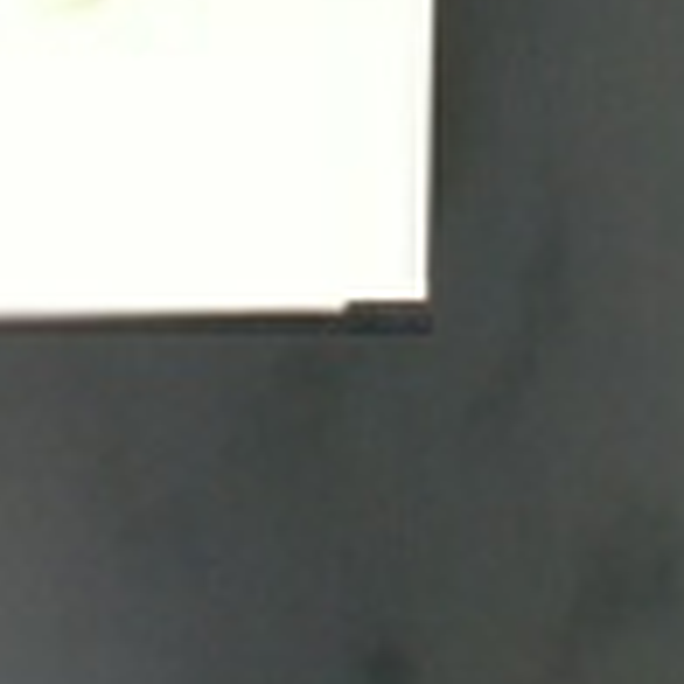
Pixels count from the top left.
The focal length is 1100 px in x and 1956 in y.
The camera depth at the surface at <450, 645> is 7 inches.
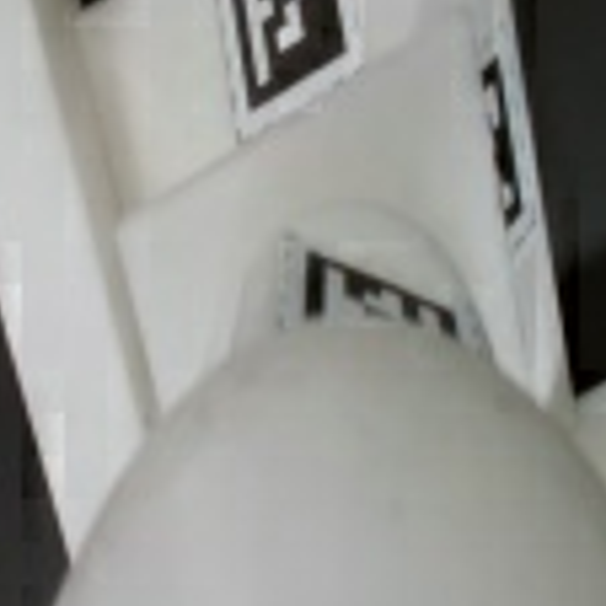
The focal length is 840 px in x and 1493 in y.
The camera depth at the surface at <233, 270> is 5 inches.
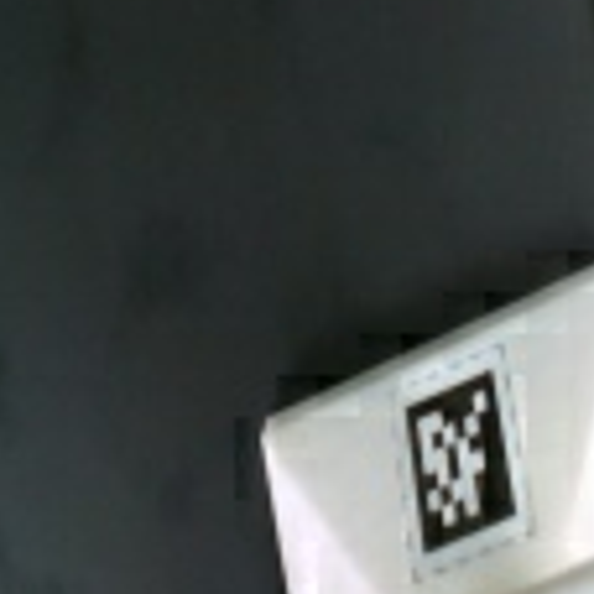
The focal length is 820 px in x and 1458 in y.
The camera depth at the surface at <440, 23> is 7 inches.
